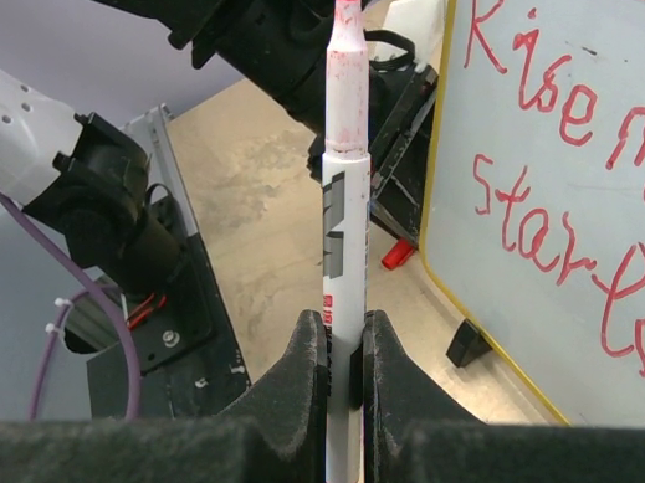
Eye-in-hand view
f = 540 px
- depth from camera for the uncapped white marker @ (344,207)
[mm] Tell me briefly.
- Looks like 113 millimeters.
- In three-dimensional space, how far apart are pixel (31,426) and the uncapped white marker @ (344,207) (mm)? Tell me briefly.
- Just about 83 millimeters.
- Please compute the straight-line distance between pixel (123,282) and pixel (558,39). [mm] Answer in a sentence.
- They're about 374 millimeters apart.
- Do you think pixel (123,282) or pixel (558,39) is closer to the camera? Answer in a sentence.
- Pixel (558,39) is nearer the lens.
